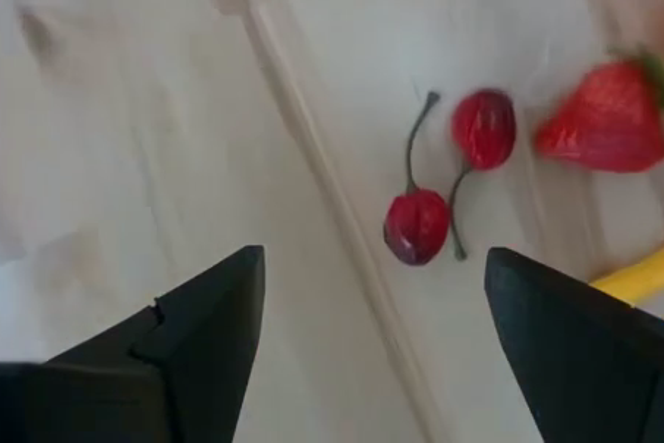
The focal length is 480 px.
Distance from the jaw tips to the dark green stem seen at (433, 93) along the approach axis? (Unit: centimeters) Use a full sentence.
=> To be level with the dark green stem seen at (433, 93), the gripper must still advance 5.8 cm.
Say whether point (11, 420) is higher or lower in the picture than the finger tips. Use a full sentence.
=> Point (11, 420) is lower in the picture.
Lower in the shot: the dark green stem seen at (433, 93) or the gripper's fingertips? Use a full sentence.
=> The gripper's fingertips are lower in the shot.
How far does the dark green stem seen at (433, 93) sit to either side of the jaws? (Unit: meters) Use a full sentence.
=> The lateral shift required before the jaws line up with the dark green stem seen at (433, 93) is 0.022 m to the right.
